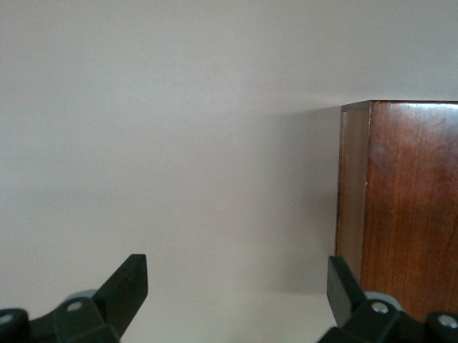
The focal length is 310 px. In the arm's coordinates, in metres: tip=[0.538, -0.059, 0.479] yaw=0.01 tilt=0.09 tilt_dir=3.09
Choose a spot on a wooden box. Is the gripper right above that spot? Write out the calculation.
Wooden box: at (422, 220)
Spot straight below the gripper: (273, 166)
Error right in the image ≈ 0.214 m
Error up in the image ≈ -0.052 m
Image right, in the arm's axes = (cos(yaw), sin(yaw)) = (cos(0.01), sin(0.01)) = (1.000, 0.010)
Image up, in the arm's axes = (-sin(yaw), cos(yaw)) = (-0.010, 1.000)
Move = error right × image right + error up × image up = 0.214 × (1.000, 0.010) + (-0.052) × (-0.010, 1.000) = (0.215, -0.050) m
Target = tip + move = (0.538, -0.059) + (0.215, -0.050) = (0.753, -0.109) m
Length of the move = √(0.215² + (-0.050)²) = 0.221 m
Lined up (within 0.02 m)? 0.221 ≥ 0.02, so no
